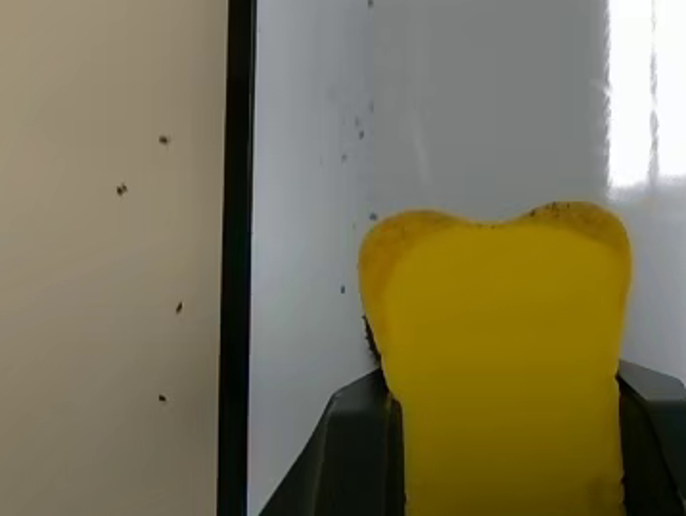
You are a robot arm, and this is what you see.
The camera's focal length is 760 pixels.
- distance from camera to the spot at (616, 96)?
[A] 11.5 cm
[B] 7.2 cm
[C] 18.3 cm
[D] 4.5 cm
- [A] 11.5 cm
- How do the spot at (322, 70) and the spot at (483, 453) compare, which is closer to the camera?
[A] the spot at (322, 70)
[B] the spot at (483, 453)
- [B] the spot at (483, 453)
- How much distance separates the camera from the spot at (600, 121)?
[A] 11.5 cm
[B] 116.1 cm
[C] 24.8 cm
[D] 53.7 cm
- [A] 11.5 cm
